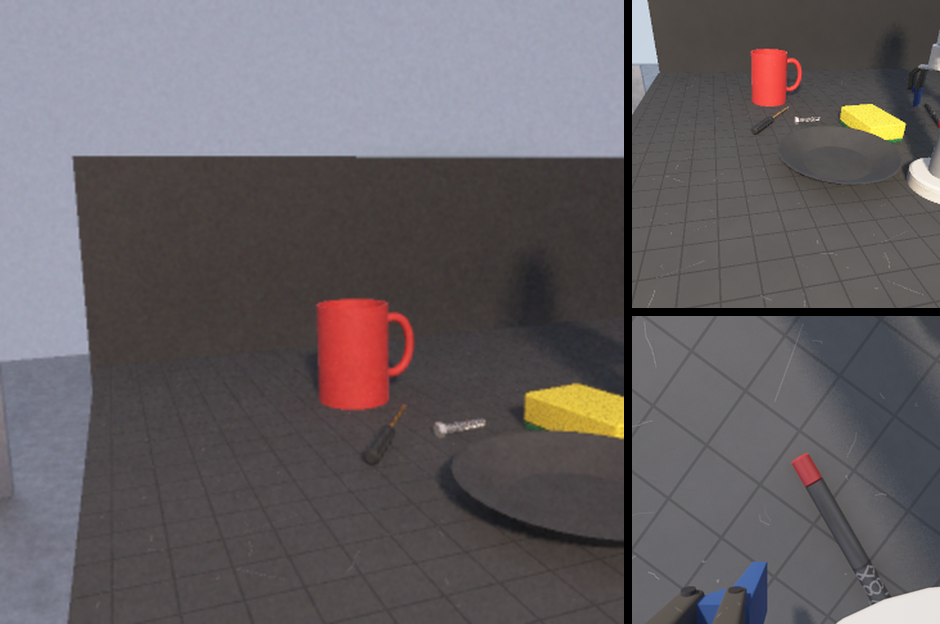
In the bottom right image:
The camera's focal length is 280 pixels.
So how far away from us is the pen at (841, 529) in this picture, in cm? about 13.3 centimeters
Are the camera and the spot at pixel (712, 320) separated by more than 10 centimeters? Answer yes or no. yes
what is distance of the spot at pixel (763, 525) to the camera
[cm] about 14.6 centimeters
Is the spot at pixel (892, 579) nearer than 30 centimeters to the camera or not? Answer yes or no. yes
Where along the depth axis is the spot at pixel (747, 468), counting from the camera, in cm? about 14.6 centimeters
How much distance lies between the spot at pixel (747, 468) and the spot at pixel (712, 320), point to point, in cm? about 7.7 centimeters
